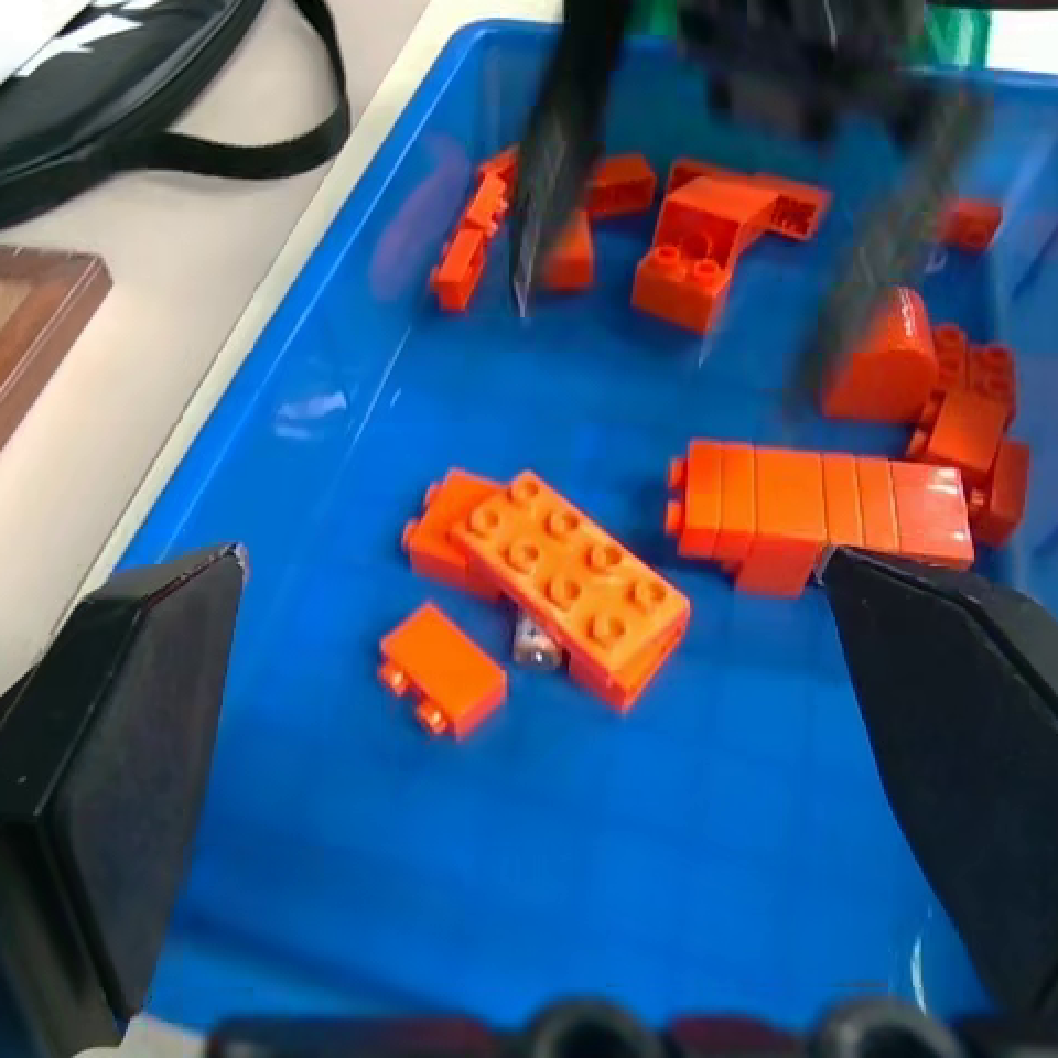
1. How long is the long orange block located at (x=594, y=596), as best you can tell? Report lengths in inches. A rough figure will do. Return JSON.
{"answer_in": 2}
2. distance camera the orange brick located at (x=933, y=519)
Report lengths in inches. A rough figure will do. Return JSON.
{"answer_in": 9}
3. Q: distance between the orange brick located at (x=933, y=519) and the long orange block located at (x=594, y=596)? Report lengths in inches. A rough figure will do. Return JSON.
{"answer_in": 3}
